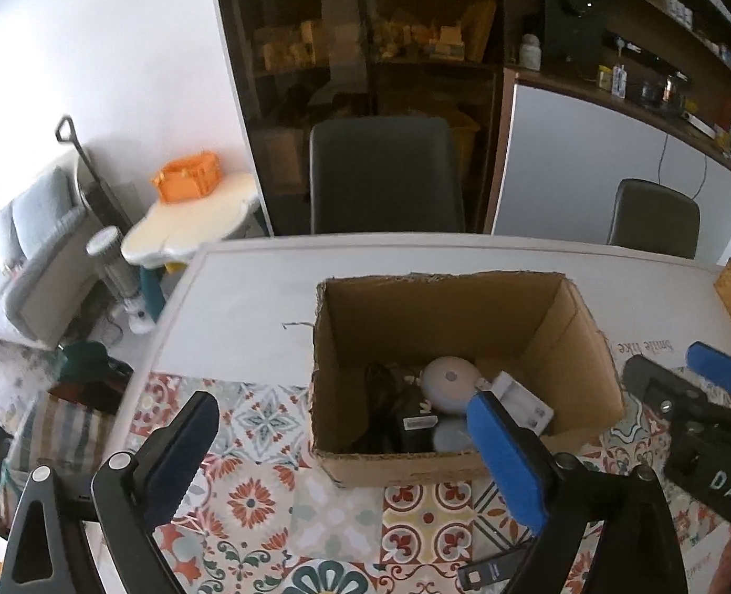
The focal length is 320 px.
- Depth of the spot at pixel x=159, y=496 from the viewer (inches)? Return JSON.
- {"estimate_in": 2.3}
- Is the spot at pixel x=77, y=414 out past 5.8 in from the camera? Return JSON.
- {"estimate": true}
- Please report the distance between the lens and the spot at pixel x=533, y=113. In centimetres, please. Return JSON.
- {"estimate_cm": 73.3}
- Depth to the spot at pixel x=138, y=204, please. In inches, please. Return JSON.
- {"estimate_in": 58.6}
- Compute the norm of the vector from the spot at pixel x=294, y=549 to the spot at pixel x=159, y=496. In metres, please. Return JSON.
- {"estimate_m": 0.266}
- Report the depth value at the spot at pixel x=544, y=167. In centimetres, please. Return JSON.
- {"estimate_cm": 84.7}
